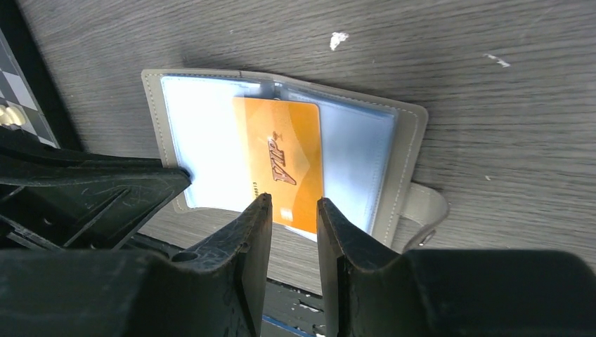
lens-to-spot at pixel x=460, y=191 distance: 14.6 centimetres
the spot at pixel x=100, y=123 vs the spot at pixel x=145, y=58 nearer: the spot at pixel x=145, y=58
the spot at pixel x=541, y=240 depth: 13.8 centimetres
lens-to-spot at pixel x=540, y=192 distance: 12.8 centimetres
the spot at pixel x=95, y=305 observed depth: 3.1 centimetres
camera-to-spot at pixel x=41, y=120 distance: 31.3 centimetres
